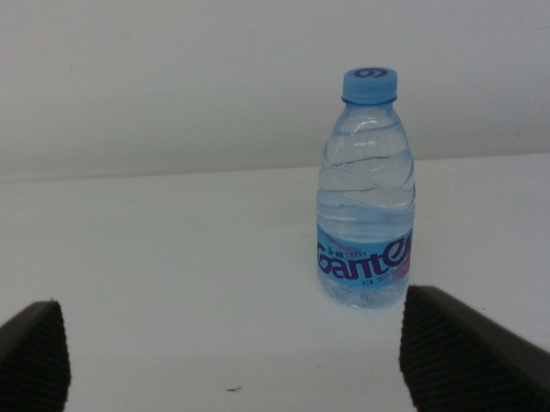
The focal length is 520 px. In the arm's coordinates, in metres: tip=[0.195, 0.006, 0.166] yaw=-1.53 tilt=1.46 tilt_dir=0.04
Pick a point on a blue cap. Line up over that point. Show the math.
Blue cap: at (370, 81)
Going straight down, the gripper lands: below the picture
Error right in the picture ≈ 0.087 m
Error up in the picture ≈ 0.218 m
Picture right, in the arm's axes = (cos(yaw), sin(yaw)) = (cos(-1.53), sin(-1.53)) = (0.041, -0.999)
Picture up, in the arm's axes = (-sin(yaw), cos(yaw)) = (0.999, 0.041)
Move = error right × picture right + error up × picture up = 0.087 × (0.041, -0.999) + 0.218 × (0.999, 0.041) = (0.221, -0.078) m
New position = tip + move = (0.195, 0.006) + (0.221, -0.078) = (0.416, -0.072) m
Length of the move = √(0.221² + (-0.078)²) = 0.234 m
Lined up before the move (within 0.02 m)? 0.234 ≥ 0.02, so no
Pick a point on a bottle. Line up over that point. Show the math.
Bottle: at (366, 196)
Going straight down, the gripper lands: below the picture
Error right in the picture ≈ 0.086 m
Error up in the picture ≈ 0.207 m
Picture right, in the arm's axes = (cos(yaw), sin(yaw)) = (cos(-1.53), sin(-1.53)) = (0.041, -0.999)
Picture up, in the arm's axes = (-sin(yaw), cos(yaw)) = (0.999, 0.041)
Move = error right × picture right + error up × picture up = 0.086 × (0.041, -0.999) + 0.207 × (0.999, 0.041) = (0.210, -0.077) m
New position = tip + move = (0.195, 0.006) + (0.210, -0.077) = (0.405, -0.071) m
Length of the move = √(0.210² + (-0.077)²) = 0.224 m
Lined up before the move (within 0.02 m)? 0.224 ≥ 0.02, so no
